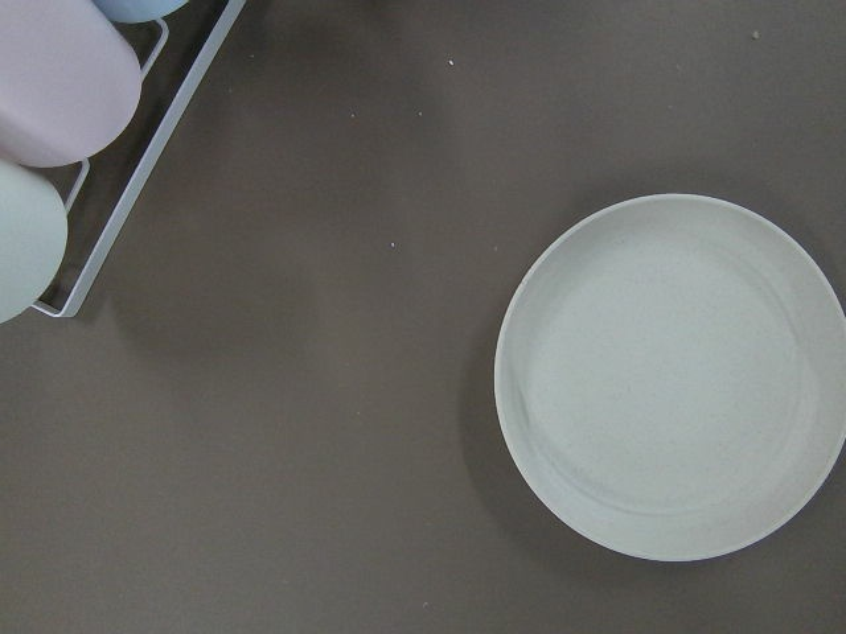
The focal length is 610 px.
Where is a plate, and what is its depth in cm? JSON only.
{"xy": [670, 369], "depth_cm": 36.0}
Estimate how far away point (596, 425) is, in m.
0.359
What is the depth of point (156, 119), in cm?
35.1
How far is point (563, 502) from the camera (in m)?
0.350
